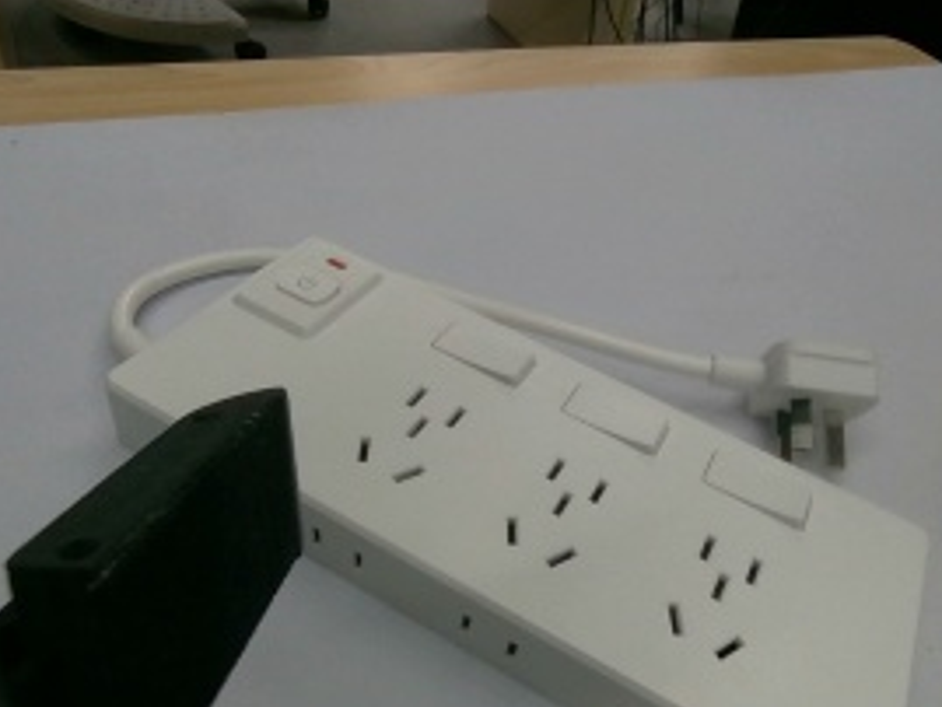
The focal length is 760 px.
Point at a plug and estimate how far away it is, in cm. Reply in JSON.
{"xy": [817, 404], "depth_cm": 24.6}
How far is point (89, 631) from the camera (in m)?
0.061
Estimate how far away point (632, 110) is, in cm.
42.4
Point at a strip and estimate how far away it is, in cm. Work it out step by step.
Pixel: (558, 516)
Endpoints: (121, 309), (906, 705)
Apparent size = √((906 − 121)² + (705 − 309)²) = 879 px
Real size ≈ 24.6 cm
Depth = focal length × real size ÷ apparent size = 760 × 24.6 ÷ 879 = 21.3 cm
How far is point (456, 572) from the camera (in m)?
0.178
